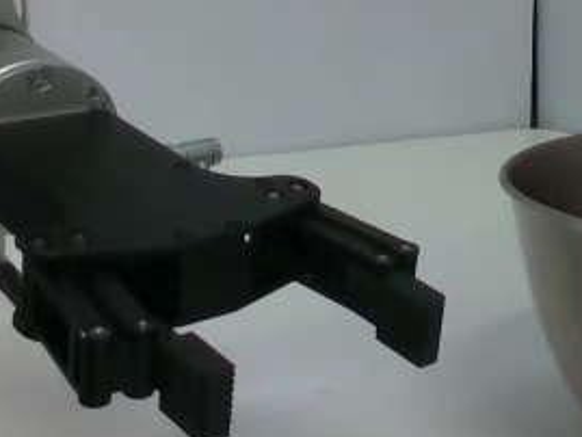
From the lens, the spot at pixel (334, 33) is about 92.5 cm away.
Between the spot at pixel (390, 165) and the spot at pixel (362, 366), the object deeper in the scene is the spot at pixel (390, 165).
Taking depth into account, the spot at pixel (53, 83) and the spot at pixel (362, 366) are 17.9 cm apart.
Looking through the camera, the spot at pixel (425, 215) is about 74.7 cm away.
